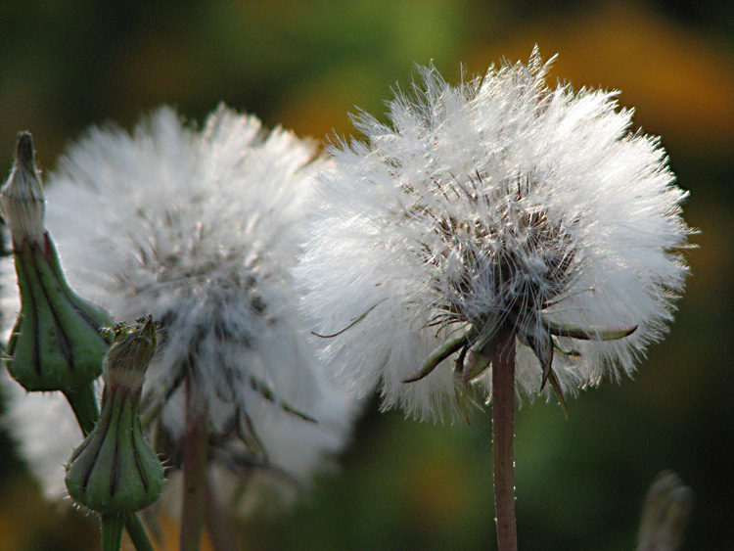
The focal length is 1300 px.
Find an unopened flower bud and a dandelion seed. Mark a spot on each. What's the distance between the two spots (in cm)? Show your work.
Unopened flower bud: at (118, 434), depth ≈ 9.9 cm
Dandelion seed: at (493, 243), depth ≈ 10.3 cm
Offset in the image plane ≈ 3.3 cm
Depth offset = 10.3 - 9.9 = 0.4 cm
Distance = √(offset in the image plane² + depth offset²) = √(3.3² + 0.4²) = 3.3 cm
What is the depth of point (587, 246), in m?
0.10
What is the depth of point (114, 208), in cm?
13.8
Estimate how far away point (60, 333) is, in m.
0.10
